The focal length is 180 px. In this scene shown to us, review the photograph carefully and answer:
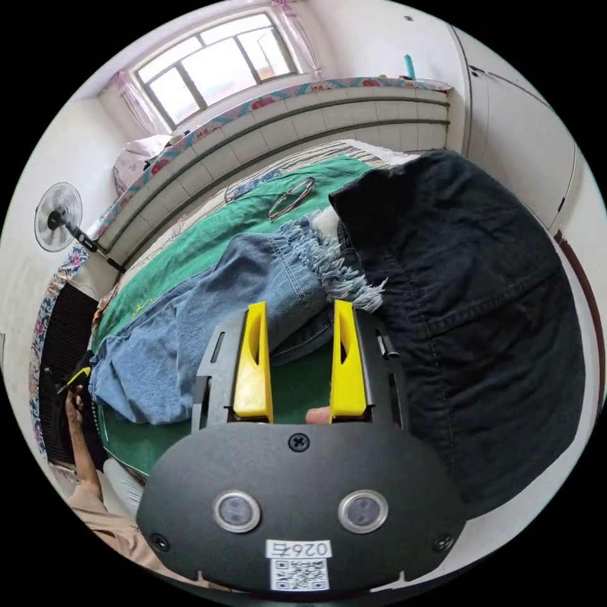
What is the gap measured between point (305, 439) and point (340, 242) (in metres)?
0.27

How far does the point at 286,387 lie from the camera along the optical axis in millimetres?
248

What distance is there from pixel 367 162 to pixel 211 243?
56.6 cm

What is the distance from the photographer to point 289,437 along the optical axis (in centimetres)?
4.6

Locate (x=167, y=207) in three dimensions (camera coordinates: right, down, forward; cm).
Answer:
(-120.9, -87.3, 114.2)

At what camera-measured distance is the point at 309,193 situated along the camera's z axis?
0.45 m

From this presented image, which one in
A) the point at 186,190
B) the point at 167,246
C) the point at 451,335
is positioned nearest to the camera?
the point at 451,335

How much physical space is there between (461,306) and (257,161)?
1.61 meters

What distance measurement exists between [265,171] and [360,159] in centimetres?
40.7

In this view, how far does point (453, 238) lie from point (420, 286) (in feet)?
0.32

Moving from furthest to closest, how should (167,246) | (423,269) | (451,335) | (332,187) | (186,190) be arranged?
(186,190), (167,246), (332,187), (423,269), (451,335)

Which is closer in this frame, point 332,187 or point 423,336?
point 423,336

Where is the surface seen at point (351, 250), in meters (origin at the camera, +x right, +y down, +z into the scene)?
(0.071, -0.085, 0.257)

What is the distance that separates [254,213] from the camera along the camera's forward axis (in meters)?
0.48

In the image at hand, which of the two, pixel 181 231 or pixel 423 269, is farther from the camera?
pixel 181 231

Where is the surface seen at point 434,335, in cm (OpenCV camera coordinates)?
(14.9, 3.3, 16.9)

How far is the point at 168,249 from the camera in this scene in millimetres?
584

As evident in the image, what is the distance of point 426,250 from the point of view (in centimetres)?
20.9

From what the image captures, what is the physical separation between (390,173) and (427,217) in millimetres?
106

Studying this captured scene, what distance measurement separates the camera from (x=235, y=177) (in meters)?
1.18

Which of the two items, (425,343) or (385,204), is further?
(385,204)

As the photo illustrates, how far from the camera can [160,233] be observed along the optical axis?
1.29 m

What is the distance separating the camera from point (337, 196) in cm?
24.7
